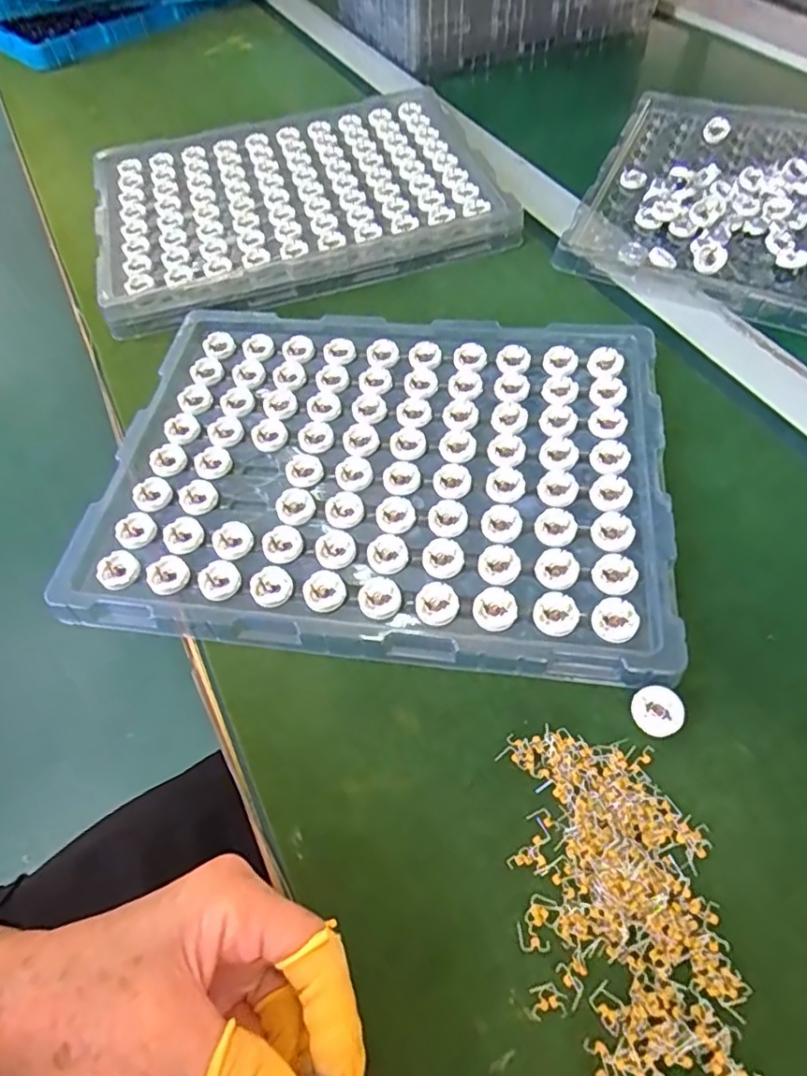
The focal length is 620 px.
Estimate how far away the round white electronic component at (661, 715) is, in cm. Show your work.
Edge pixels: (630, 712), (685, 712)
Actual span ≈ 2.7 cm
Span in pixels = 685 - 630 = 55 px
Distance = focal length * actual span / span in pixels = 620 * 2.7 / 55 = 30.4 cm
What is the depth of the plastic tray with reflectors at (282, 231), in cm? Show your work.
Edge pixels: (97, 302), (518, 204)
Actual span ≈ 38.9 cm
Span in pixels = sqrt((518 - 97)^2 + (302 - 204)^2) = 432 px
Distance = focal length * actual span / span in pixels = 620 * 38.9 / 432 = 55.8 cm
